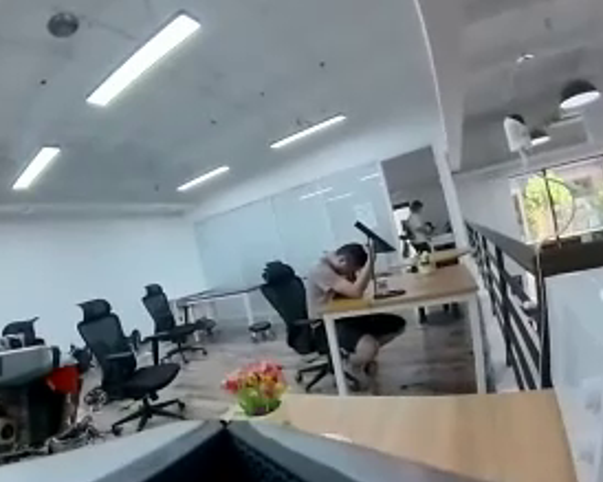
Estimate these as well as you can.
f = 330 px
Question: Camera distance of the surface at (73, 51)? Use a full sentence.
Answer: The camera depth at the surface at (73, 51) is 2.56 meters.

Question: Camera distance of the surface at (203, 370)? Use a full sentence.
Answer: The camera depth at the surface at (203, 370) is 3.64 meters.

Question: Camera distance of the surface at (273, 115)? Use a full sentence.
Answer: The camera depth at the surface at (273, 115) is 5.81 meters.

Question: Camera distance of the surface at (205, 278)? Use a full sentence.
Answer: The camera depth at the surface at (205, 278) is 6.43 meters.

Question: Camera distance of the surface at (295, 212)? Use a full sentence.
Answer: The camera depth at the surface at (295, 212) is 5.93 meters.

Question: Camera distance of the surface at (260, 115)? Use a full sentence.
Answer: The camera depth at the surface at (260, 115) is 5.61 meters.

